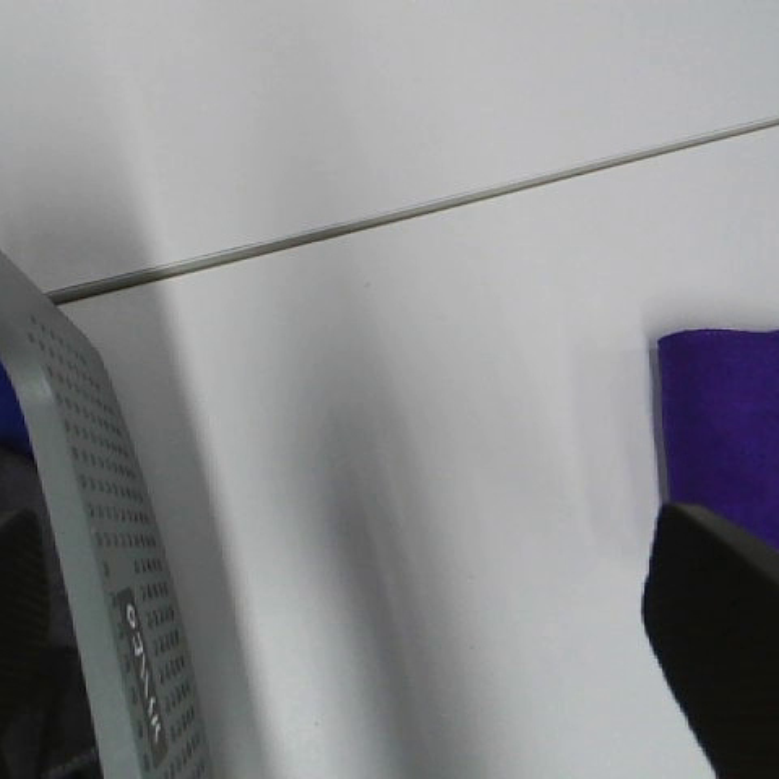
Input: Can you tell me the distance from the gripper's fingers to the grey basket at (x=75, y=487)?
Output: 10.0 cm
